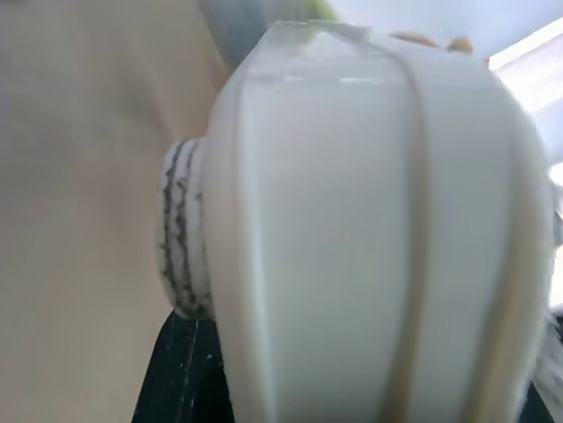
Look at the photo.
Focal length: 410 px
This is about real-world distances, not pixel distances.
Measured point to point, the spot at pixel column 406, row 378 and the spot at pixel column 357, row 399 are 0.8 centimetres apart.
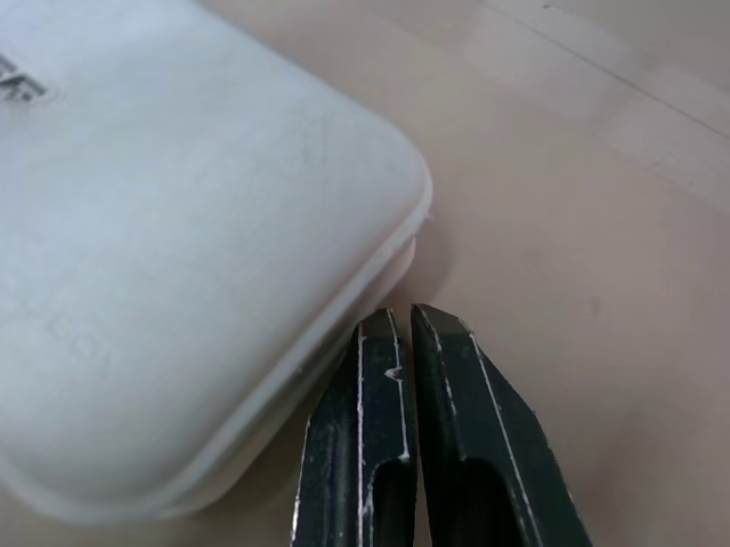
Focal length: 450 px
Measured point to point, the spot at pixel column 421, row 76 and the spot at pixel column 582, row 329 are 8.7 centimetres apart.
